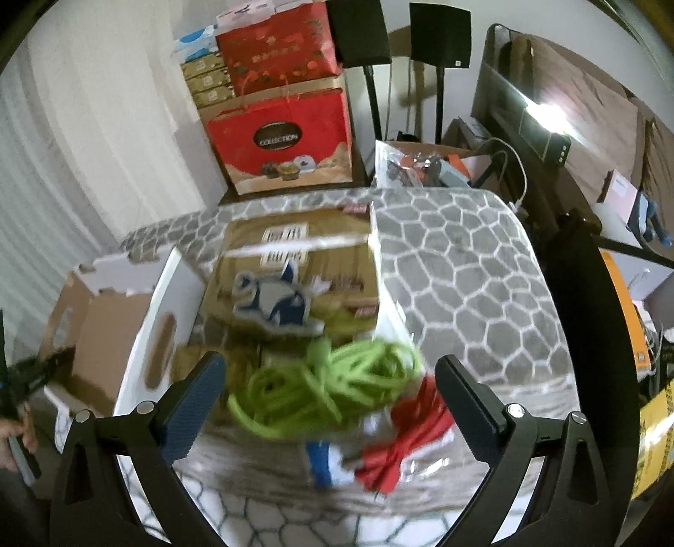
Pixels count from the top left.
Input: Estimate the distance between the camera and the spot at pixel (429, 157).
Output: Roughly 0.603 meters from the viewpoint.
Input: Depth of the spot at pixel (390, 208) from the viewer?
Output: About 0.280 meters.
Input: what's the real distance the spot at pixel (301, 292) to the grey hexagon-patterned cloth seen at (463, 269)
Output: Best guess: 0.152 meters.
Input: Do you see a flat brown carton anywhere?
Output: yes
